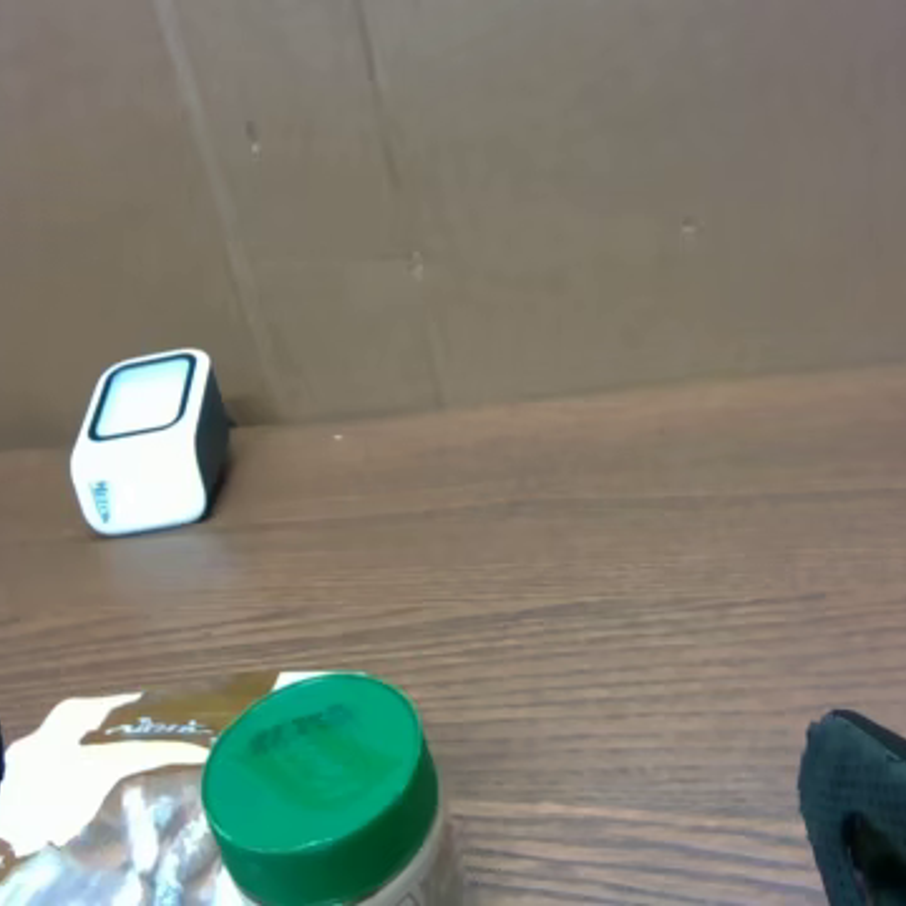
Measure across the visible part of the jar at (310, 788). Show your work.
Real size ≈ 6.6 cm
Edges: (202, 788), (439, 788)
Size in pixels = 439 − 202 = 237 px
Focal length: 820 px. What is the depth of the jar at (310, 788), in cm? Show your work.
Depth = focal length × real size ÷ size in pixels = 820 × 6.6 ÷ 237 = 22.8 cm
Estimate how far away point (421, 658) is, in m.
0.393
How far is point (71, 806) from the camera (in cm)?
30.7
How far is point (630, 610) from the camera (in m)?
0.395
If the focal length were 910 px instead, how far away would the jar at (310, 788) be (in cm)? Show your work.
Depth = focal length × real size ÷ size in pixels = 910 × 6.6 ÷ 237 = 25.3 cm
